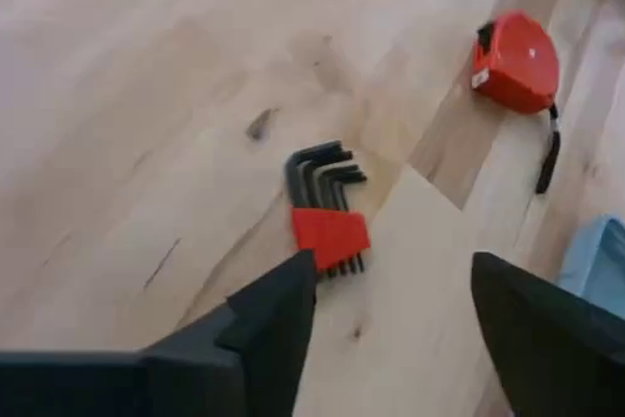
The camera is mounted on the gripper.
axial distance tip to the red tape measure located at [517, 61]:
166 mm
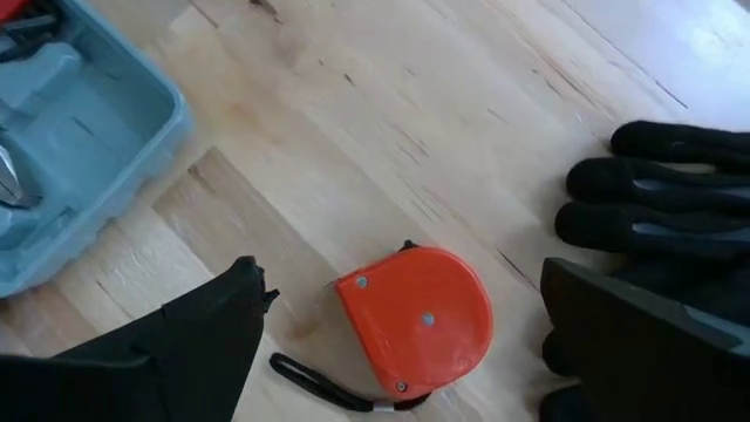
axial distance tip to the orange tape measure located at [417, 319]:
40 mm
